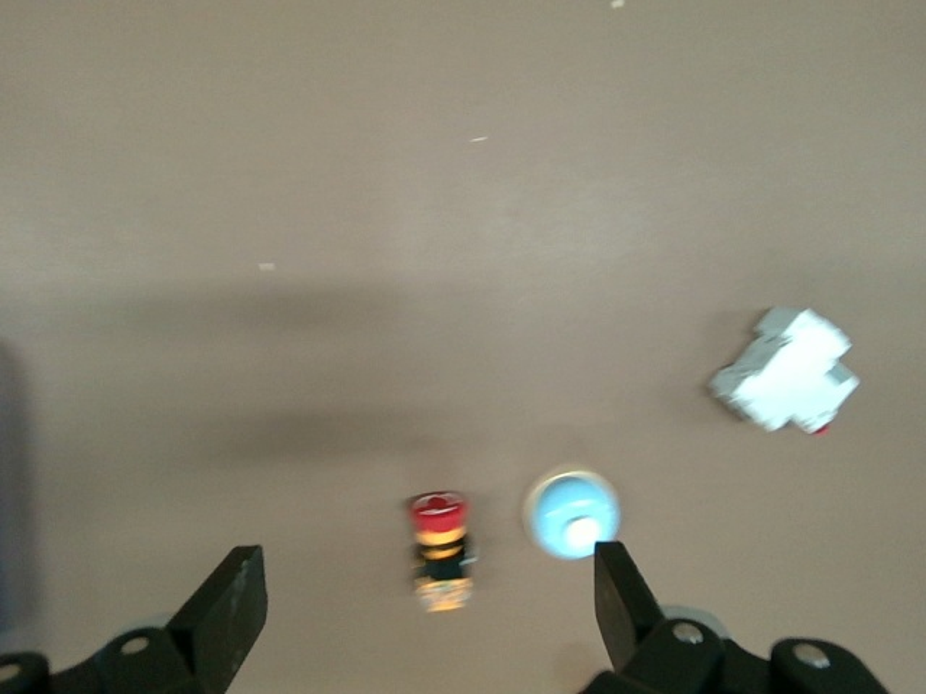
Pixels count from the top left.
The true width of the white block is 0.072 m.
